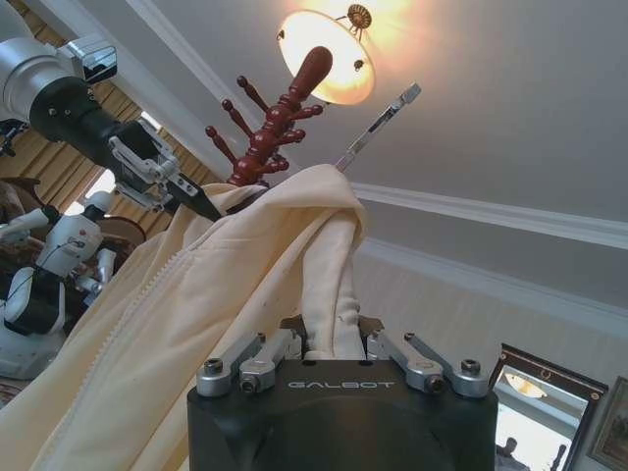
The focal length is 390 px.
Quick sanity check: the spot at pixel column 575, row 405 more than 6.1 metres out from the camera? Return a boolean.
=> false
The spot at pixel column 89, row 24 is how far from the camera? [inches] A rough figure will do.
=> Roughly 141 inches.
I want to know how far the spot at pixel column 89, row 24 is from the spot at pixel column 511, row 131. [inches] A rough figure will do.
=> Approximately 150 inches.
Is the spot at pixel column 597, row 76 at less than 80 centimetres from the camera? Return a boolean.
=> false
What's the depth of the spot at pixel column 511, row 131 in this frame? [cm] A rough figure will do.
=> 217 centimetres or so.
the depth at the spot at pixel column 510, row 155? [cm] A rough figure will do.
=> Close to 234 centimetres.
